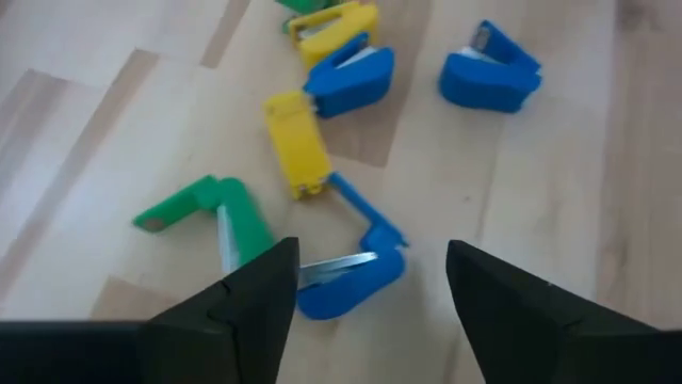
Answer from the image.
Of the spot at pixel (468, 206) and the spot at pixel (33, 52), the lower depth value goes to the spot at pixel (468, 206).
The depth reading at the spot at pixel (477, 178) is fourteen centimetres.
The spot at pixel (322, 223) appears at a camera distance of fourteen centimetres.
